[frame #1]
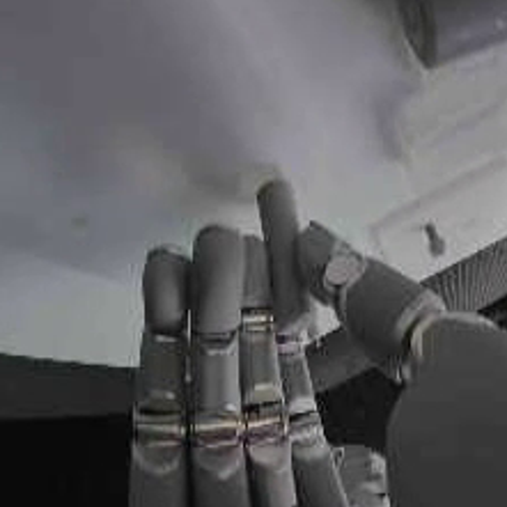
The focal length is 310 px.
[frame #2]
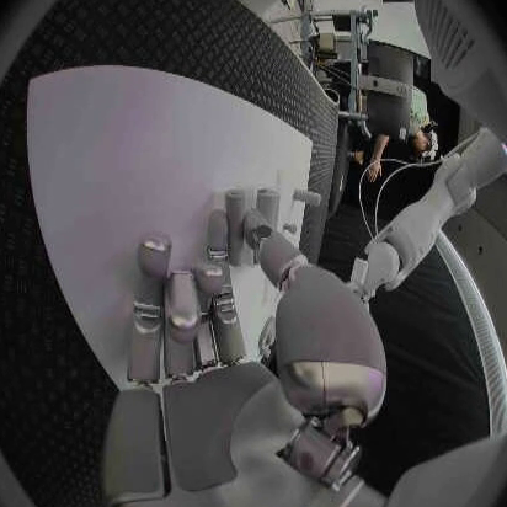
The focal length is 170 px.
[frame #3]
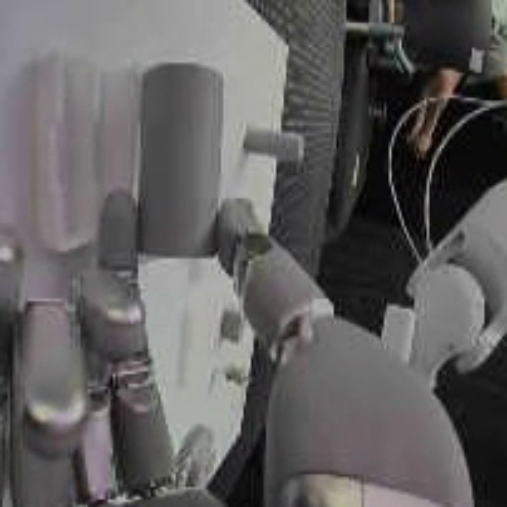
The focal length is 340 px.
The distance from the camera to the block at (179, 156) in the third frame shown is 12.7 centimetres.
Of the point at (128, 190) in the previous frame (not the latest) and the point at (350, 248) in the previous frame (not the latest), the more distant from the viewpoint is the point at (350, 248) in the previous frame (not the latest).
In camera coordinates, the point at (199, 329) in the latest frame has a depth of 24.3 centimetres.
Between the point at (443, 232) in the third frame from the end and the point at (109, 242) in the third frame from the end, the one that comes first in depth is the point at (109, 242) in the third frame from the end.
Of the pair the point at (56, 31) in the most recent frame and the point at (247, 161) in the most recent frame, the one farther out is the point at (247, 161) in the most recent frame.
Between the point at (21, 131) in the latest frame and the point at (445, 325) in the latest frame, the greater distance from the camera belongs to the point at (445, 325) in the latest frame.
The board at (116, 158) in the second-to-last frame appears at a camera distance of 6.2 centimetres.
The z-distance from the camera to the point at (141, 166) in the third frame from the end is 13.0 centimetres.
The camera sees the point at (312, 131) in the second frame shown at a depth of 29.7 centimetres.
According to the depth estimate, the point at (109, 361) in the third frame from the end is 24.9 centimetres from the camera.
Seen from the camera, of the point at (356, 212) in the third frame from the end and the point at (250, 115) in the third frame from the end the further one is the point at (356, 212) in the third frame from the end.
